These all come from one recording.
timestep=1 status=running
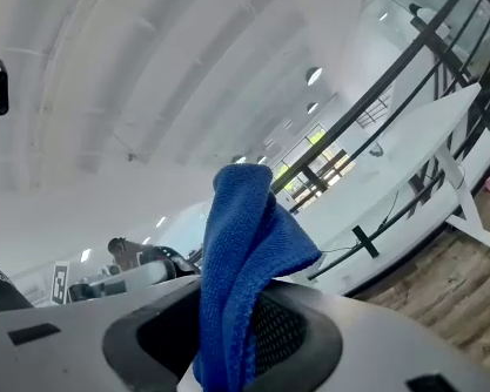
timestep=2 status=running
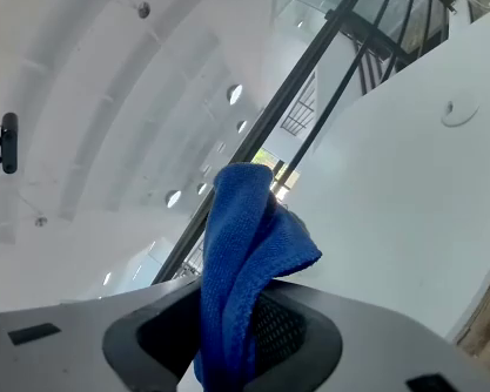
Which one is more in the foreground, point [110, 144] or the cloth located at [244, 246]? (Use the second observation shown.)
The cloth located at [244, 246] is nearer.
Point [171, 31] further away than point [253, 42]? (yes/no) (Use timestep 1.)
no
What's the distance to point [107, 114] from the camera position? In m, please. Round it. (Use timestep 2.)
2.5 meters from the camera.
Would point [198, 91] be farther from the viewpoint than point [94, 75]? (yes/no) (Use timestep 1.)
yes
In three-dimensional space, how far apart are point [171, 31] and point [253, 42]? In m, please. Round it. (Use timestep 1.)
They're about 2.1 meters apart.
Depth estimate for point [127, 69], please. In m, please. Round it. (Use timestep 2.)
Roughly 2.4 meters from the viewpoint.
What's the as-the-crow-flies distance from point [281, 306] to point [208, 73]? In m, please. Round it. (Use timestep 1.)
About 4.2 meters, straight-line.
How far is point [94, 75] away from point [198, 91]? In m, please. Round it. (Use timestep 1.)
Roughly 2.1 meters in a straight line.
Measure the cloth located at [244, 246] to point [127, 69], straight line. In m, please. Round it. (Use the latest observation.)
Roughly 3.8 meters.
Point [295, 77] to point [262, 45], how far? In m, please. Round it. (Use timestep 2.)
I'd say 3.9 meters.
